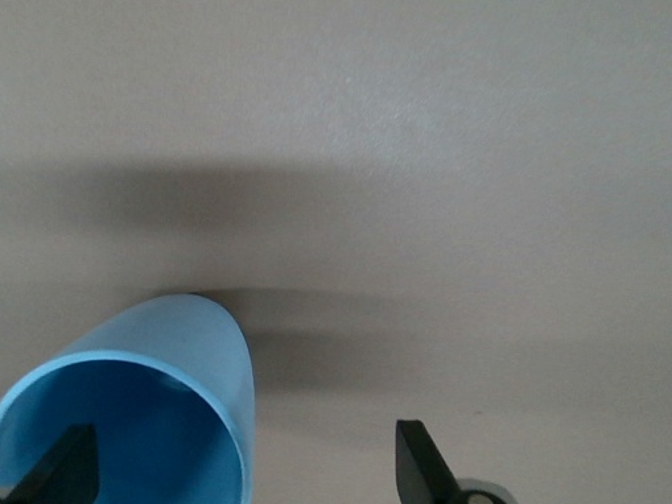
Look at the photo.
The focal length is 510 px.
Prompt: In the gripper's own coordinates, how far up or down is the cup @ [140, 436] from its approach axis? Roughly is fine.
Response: down 3 centimeters

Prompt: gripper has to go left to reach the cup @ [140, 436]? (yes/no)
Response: yes

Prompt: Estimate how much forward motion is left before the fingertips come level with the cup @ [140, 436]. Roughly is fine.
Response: about 5 centimeters

